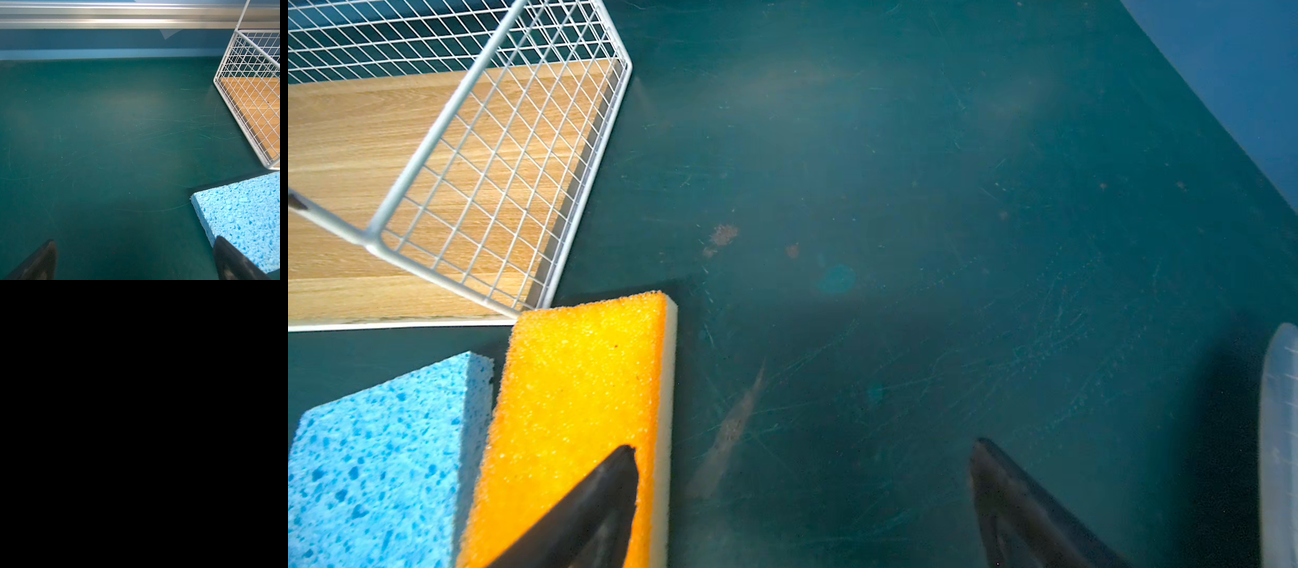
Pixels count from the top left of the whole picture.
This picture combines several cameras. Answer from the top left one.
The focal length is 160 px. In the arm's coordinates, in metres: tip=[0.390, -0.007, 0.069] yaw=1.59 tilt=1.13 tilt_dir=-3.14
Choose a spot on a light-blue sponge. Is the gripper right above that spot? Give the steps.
Light-blue sponge: pixel (264, 218)
Where the gripper would land: (132, 251)
Gap right in the picture ~ 0.126 m
Gap up in the picture ~ 0.024 m
Picture right, in the arm's axes = (cos(yaw), sin(yaw)) = (cos(1.59), sin(1.59)) = (-0.019, 1.000)
Picture up, in the arm's axes = (-sin(yaw), cos(yaw)) = (-1.000, -0.019)
Move = gap right * picture right + gap up * picture up = 0.126 * (-0.019, 1.000) + 0.024 * (-1.000, -0.019) = (-0.026, 0.126) m
Goal = tip + move = (0.390, -0.007) + (-0.026, 0.126) = (0.364, 0.119) m
Distance to move = sqrt((-0.026)**2 + 0.126**2) = 0.129 m
Lined up (within 0.02 m)? 0.129 >= 0.02, so no
